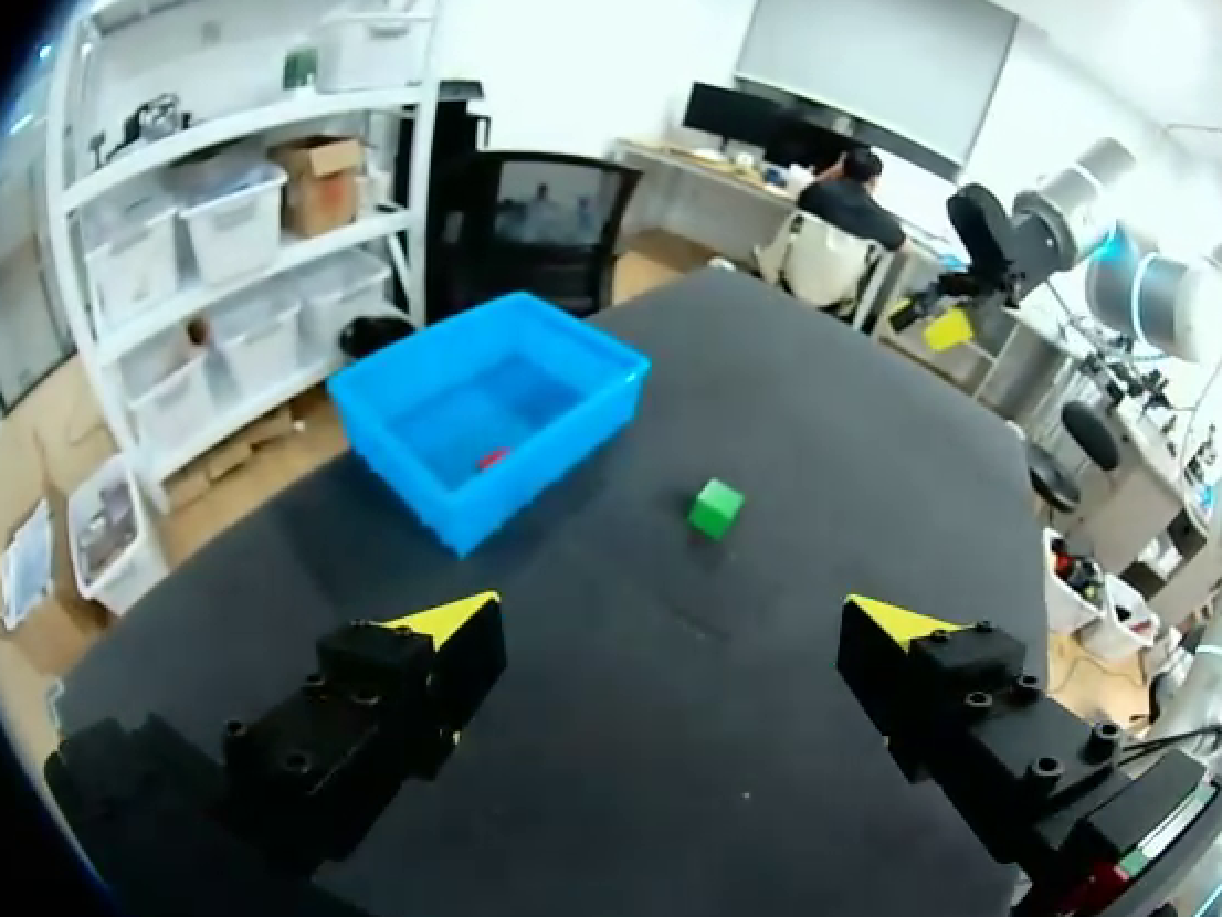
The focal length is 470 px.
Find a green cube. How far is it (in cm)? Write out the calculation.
Pixel: (717, 511)
Endpoints: (703, 533), (727, 486)
Apparent size = sqrt((727 - 703)^2 + (533 - 486)^2) = 53 px
True size: about 4.3 cm
Distance from the camera = focal length * true size / apparent size = 470 * 4.3 / 53 = 38.1 cm
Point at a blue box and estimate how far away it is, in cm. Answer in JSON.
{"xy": [436, 493], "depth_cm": 25.0}
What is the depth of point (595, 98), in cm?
209.7
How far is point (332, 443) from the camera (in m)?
1.16
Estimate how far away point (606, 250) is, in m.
1.23
